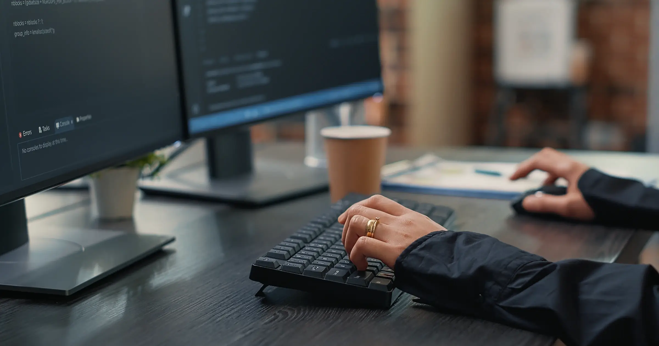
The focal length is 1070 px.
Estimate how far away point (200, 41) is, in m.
1.459
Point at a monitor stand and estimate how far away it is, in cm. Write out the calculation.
Location: (237, 175)
Endpoints: (142, 180), (327, 176)
Apparent size = sqrt((327 - 142)^2 + (180 - 176)^2) = 185 px
Physical size: about 28.8 cm
Depth = focal length * physical size / apparent size = 1070 * 28.8 / 185 = 166.6 cm
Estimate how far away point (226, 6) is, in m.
1.495
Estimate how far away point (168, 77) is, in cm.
140.7
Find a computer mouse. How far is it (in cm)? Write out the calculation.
Location: (533, 192)
Endpoints: (513, 209), (567, 188)
Apparent size = sqrt((567 - 513)^2 + (209 - 188)^2) = 58 px
Physical size: about 7.9 cm
Depth = focal length * physical size / apparent size = 1070 * 7.9 / 58 = 145.7 cm
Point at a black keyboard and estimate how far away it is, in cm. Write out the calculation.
Location: (332, 261)
Endpoints: (249, 277), (451, 225)
Apparent size = sqrt((451 - 249)^2 + (277 - 225)^2) = 209 px
Physical size: about 22.8 cm
Depth = focal length * physical size / apparent size = 1070 * 22.8 / 209 = 116.7 cm
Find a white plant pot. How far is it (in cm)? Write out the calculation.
Location: (114, 192)
Endpoints: (103, 218), (125, 167)
Apparent size = sqrt((125 - 103)^2 + (218 - 167)^2) = 56 px
Physical size: about 7.4 cm
Depth = focal length * physical size / apparent size = 1070 * 7.4 / 56 = 141.4 cm
